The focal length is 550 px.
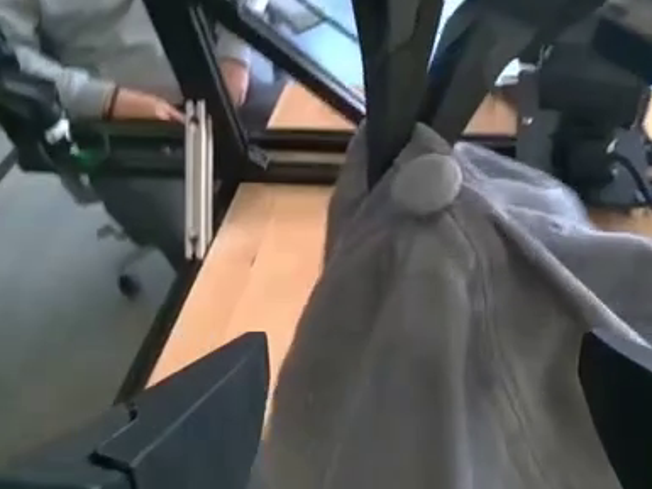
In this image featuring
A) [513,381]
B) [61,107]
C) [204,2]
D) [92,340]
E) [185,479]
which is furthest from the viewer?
[92,340]

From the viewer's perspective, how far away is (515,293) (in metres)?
0.13

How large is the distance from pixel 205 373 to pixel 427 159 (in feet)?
0.28

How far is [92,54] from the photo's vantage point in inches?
46.76

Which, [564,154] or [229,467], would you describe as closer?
[229,467]

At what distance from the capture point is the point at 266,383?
0.334 feet

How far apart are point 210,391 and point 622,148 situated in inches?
20.88

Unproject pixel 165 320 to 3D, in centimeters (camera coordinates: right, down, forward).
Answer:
(-15.1, 7.3, 53.2)

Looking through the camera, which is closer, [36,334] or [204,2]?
[204,2]

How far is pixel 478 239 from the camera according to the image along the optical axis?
0.13 m

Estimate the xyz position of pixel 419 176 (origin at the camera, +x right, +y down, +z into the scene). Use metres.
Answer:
(0.025, -0.018, 0.141)

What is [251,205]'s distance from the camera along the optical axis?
2.037 feet

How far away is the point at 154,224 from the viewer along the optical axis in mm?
1167

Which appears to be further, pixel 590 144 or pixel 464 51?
pixel 590 144

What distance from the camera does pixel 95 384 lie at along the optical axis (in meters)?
1.50

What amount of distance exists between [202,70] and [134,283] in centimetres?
128.9

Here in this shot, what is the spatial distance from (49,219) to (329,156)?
167.8cm

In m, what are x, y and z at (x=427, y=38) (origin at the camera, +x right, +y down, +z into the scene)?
(0.028, -0.056, 0.148)

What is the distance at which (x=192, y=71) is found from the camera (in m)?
0.53

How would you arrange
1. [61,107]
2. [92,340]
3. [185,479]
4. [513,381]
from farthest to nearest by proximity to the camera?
[92,340] > [61,107] > [513,381] > [185,479]

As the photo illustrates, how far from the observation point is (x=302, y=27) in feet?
1.72

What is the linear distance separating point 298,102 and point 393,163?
57.2cm

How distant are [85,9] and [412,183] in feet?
3.94
